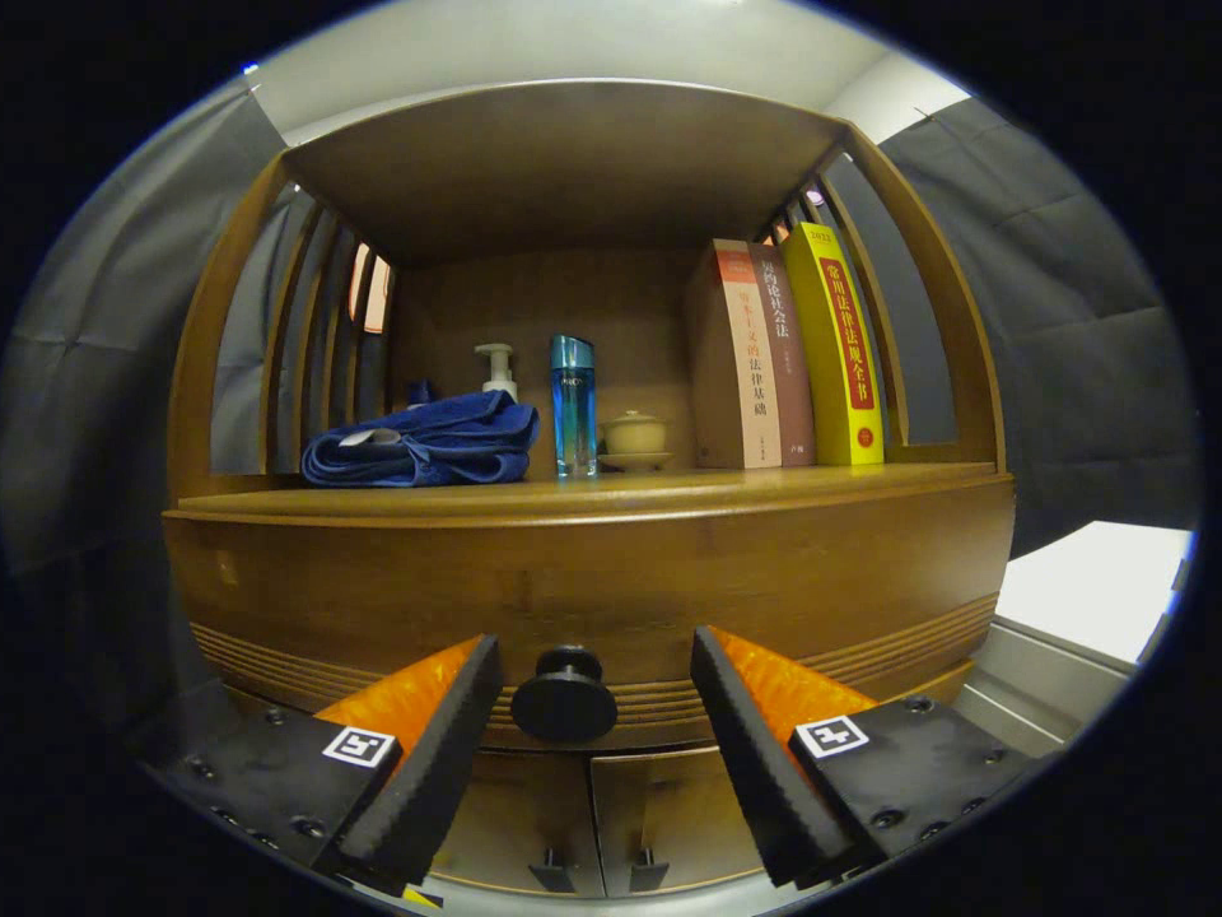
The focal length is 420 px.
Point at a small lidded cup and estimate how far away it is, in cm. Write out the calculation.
Position in the image: (635, 436)
Opposite edges: (603, 441), (667, 441)
Apparent size = 667 − 603 = 64 px
Real size ≈ 8.2 cm
Distance from the camera = focal length × real size ÷ apparent size = 420 × 8.2 ÷ 64 = 53.8 cm
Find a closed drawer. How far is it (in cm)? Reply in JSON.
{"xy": [587, 599], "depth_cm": 19.8}
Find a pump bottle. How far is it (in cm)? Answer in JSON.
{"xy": [497, 369], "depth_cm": 56.7}
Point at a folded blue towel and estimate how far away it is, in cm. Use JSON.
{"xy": [421, 442], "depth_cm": 34.5}
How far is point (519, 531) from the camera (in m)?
0.199
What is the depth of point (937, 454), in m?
0.249
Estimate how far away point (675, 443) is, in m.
0.600
